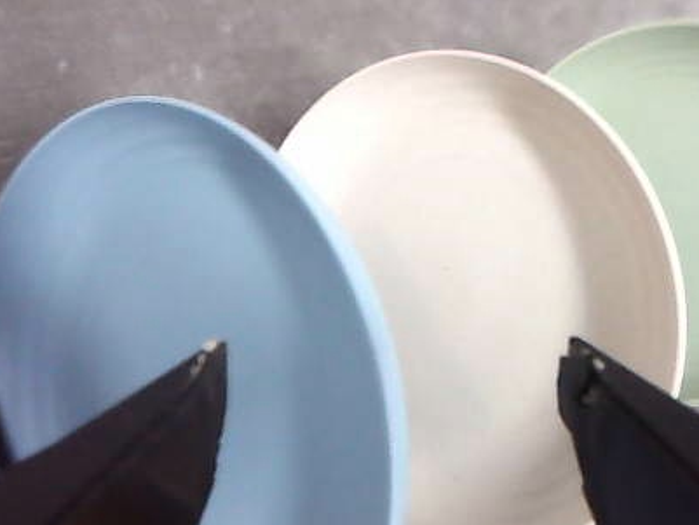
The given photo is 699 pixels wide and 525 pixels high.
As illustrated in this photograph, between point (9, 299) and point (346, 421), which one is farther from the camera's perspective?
point (9, 299)

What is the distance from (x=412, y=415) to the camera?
1.146ft

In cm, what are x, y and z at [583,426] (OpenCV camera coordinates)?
(3.6, 2.5, 12.2)

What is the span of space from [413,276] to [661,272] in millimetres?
116

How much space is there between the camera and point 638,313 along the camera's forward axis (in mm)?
272

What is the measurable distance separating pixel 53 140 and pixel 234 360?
0.104 m

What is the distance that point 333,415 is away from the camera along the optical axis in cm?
23.0

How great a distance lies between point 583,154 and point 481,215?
0.055m

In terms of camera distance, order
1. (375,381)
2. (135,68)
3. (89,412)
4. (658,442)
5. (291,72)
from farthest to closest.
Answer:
(291,72) > (135,68) > (89,412) > (375,381) > (658,442)

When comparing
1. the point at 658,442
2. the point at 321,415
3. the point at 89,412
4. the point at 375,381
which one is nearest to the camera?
the point at 658,442

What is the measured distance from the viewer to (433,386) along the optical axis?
34.2 cm

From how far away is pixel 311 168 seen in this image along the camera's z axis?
361 millimetres

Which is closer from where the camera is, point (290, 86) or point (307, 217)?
point (307, 217)

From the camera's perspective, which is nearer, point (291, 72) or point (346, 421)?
point (346, 421)

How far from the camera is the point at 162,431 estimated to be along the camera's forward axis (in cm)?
10.5

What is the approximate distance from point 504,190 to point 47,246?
6.89 inches

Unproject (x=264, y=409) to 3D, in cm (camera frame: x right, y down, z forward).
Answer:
(-2.7, 4.6, 25.4)

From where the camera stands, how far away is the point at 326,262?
0.220m

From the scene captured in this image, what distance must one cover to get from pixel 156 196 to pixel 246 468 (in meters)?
0.095

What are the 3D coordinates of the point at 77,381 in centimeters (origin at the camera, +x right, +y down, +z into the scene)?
(-9.8, 4.2, 29.8)

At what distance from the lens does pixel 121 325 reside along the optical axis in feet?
0.951

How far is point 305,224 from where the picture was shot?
0.726 ft

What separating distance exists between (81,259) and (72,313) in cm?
2.0
